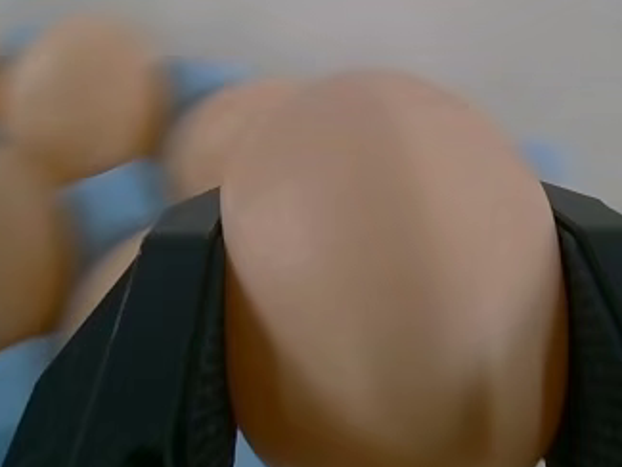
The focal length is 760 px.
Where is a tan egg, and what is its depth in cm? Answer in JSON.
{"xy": [399, 309], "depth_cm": 6.8}
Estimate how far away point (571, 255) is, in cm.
7.4
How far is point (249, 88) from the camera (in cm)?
18.1
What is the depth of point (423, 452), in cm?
6.8
